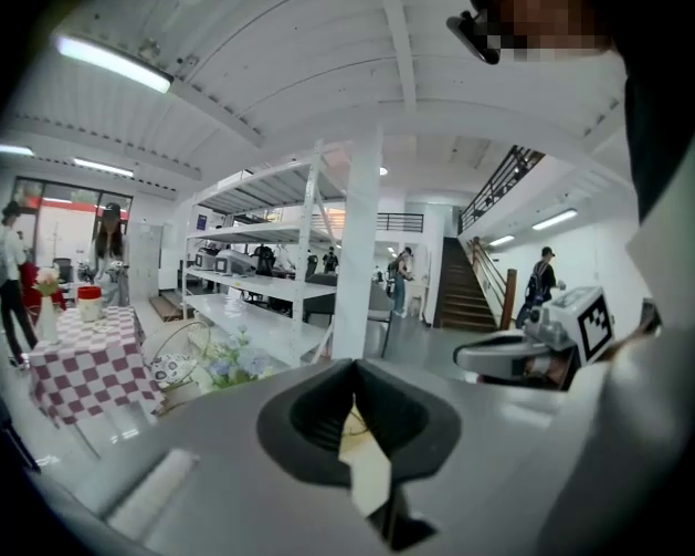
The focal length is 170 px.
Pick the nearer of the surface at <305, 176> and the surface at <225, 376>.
The surface at <225, 376>

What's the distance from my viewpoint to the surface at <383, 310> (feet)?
5.5 feet

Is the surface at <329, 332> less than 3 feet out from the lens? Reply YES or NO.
NO

